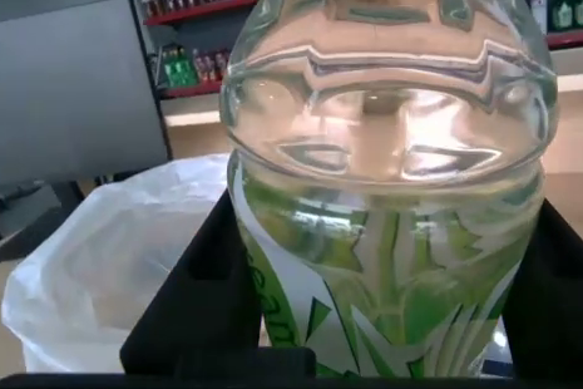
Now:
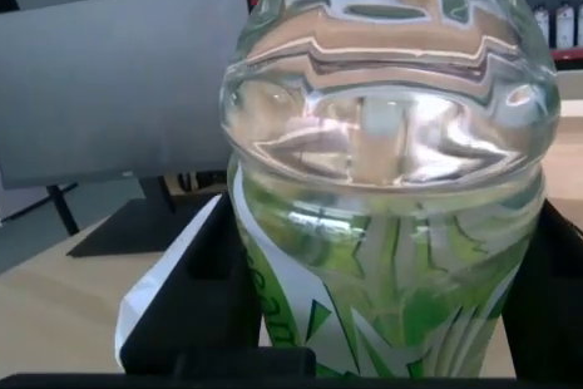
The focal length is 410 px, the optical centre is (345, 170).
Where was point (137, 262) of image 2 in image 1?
hidden
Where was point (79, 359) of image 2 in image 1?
out of view
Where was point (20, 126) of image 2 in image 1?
out of view
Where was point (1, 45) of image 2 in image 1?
out of view
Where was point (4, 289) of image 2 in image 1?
out of view
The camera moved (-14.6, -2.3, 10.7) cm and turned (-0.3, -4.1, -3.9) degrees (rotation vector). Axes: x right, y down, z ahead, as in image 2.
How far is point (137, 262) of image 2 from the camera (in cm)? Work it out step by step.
In image 1: hidden, so can't triangulate
Depth ≈ 63.8 cm
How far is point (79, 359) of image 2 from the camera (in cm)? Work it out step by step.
In image 1: out of view, so can't triangulate
Depth ≈ 46.5 cm
